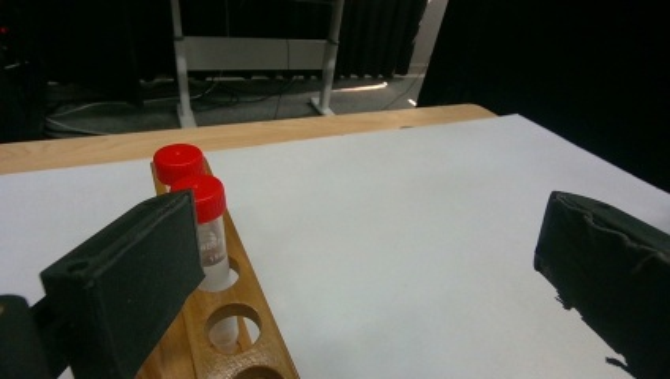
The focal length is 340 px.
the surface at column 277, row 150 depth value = 41.7 cm
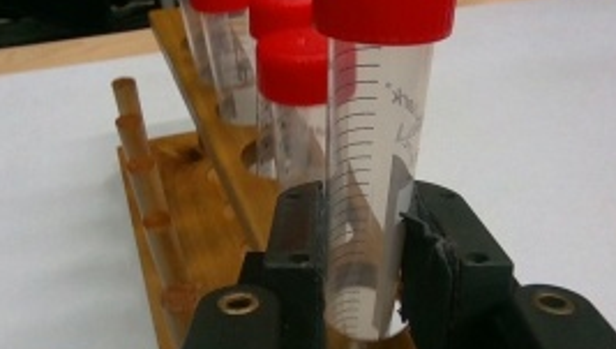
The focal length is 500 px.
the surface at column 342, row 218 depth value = 8.5 cm
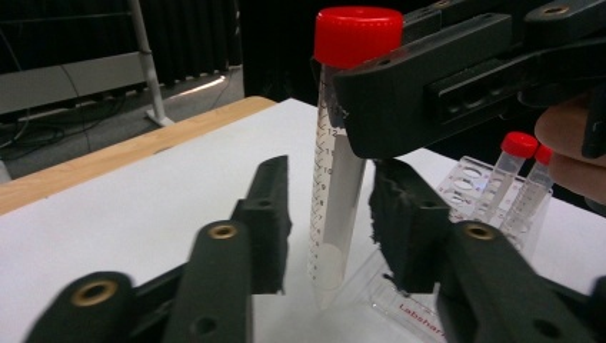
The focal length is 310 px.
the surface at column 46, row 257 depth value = 27.2 cm
